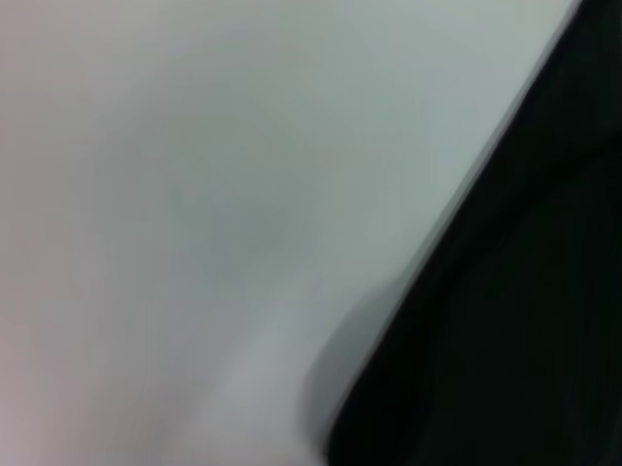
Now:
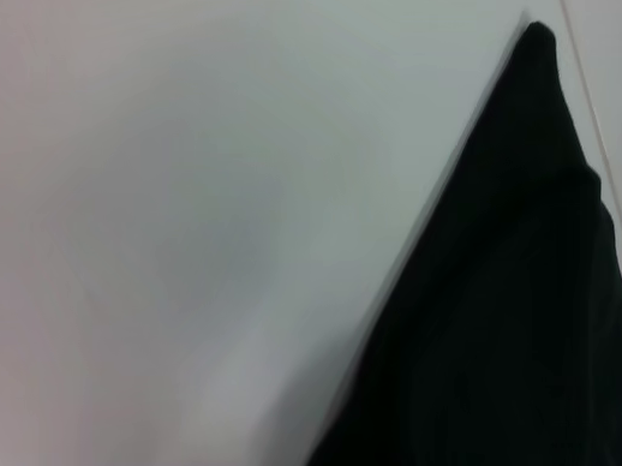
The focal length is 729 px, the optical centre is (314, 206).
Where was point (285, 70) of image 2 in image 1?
[357, 1]
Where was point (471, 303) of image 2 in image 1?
[518, 252]
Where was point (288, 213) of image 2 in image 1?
[350, 144]
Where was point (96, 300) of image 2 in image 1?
[169, 207]
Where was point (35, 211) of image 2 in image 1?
[119, 114]
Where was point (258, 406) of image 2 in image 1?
[309, 328]
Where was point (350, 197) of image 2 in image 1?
[409, 136]
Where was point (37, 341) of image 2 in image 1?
[114, 238]
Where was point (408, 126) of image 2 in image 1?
[470, 71]
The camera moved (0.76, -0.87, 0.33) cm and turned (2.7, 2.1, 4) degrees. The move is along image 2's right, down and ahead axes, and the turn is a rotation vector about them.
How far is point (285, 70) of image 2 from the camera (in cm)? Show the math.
Match in image 1: (357, 1)
Lens distortion: small
Corrected for the turn = (357, 1) rotated by (-2.7, -2.1, -4) degrees = (317, 36)
Disparity in y = 36 - 70 = -34 px
Pixels from centre = 36 - 206 = -170 px
Depth = (focal length * move down - pixels from centre * move ahead) / disparity = (729 * (-0.87) - (-170) * 0.33) / (-34) = (-634.23 - (-56.1)) / (-34) = -578.13 / (-34) = 17.0 cm
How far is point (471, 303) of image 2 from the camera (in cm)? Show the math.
Match in image 1: (518, 252)
Lens distortion: small
Corrected for the turn = (518, 252) rotated by (-2.7, -2.1, -4) degrees = (494, 273)
Disparity in y = 273 - 303 = -30 px
Pixels from centre = 273 - 206 = 67 px
Depth = (focal length * move down - pixels from centre * move ahead) / disparity = (729 * (-0.87) - 67 * 0.33) / (-30) = (-634.23 - 22.11) / (-30) = -656.34 / (-30) = 21.9 cm
